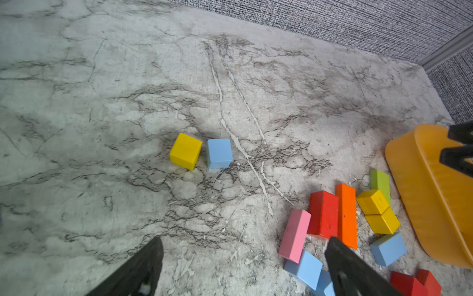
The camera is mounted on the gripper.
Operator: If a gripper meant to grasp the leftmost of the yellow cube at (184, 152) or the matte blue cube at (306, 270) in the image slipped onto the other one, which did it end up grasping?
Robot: the matte blue cube
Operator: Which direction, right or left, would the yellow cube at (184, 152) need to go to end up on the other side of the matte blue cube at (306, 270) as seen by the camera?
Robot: right
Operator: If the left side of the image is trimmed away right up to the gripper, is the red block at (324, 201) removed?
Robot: no
